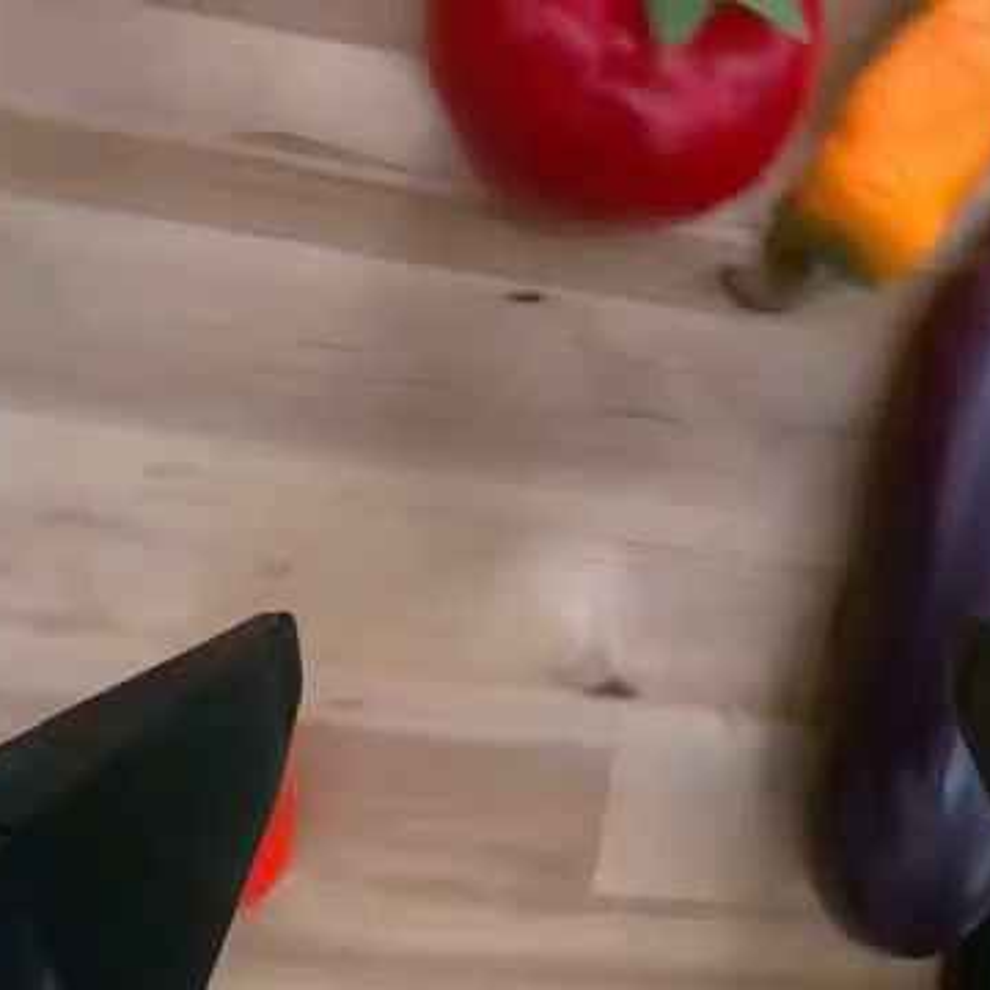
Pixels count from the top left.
Q1. How far must the arm move sideways so the gripper is aligned with the purple eggplant at [914, 856]? [metres]
A1. right: 0.062m

Q2. Tool tip moves 0.09m along its heading. Still short of the purple eggplant at [914, 856] afterwards?
A2. no

Q3. By how much should the gripper move forward to bring its tips level with the small red tomato at [622, 122]? [metres]
A3. ~0.064m

